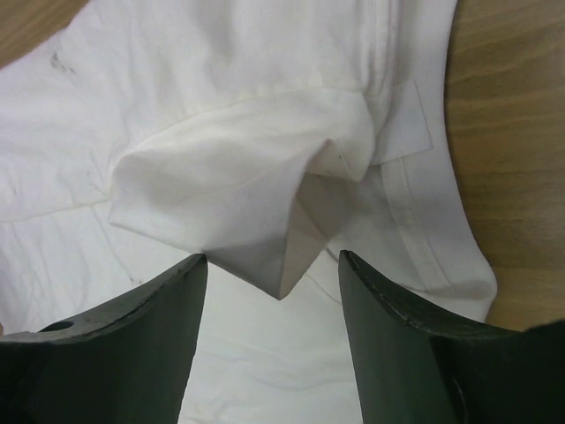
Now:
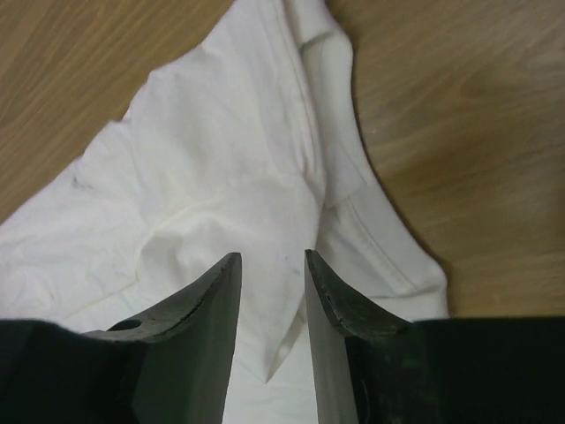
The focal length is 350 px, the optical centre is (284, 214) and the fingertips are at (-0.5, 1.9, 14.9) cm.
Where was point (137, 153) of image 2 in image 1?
[137, 33]
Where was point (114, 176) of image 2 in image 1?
[103, 61]
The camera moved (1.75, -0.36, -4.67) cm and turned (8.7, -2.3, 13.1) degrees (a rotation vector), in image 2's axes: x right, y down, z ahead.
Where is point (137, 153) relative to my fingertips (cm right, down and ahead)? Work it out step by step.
Same point in image 1: (137, 33)
Lens distortion: small
Without the rotation = (137, 33) rotated by (-8.7, 2.3, -13.1) degrees = (132, 131)
Shift in y = 131 − 153 = -22 px
Pixels from centre = 131 − 214 = -83 px
Depth = (focal length × move down − pixels from centre × move ahead) ÷ shift = (350 × (-0.36) − (-83) × (-4.67)) ÷ (-22) = (-126 − 387.61) ÷ (-22) = -513.61 ÷ (-22) = 23.3 cm
Right of the camera = (x − centre x) × depth ÷ focal length = (137 − 284) × 23.3 ÷ 350 = -9.8 cm
Down from the camera = (y − centre y) × depth ÷ focal length = (153 − 214) × 23.3 ÷ 350 = -4.1 cm
Offset = (right, down, depth) − fingertips = (-9.8, -4.1, 23.3) − (-0.5, 1.9, 14.9) = (-9.3, -6.0, 8.4) cm
Between the fingers? no
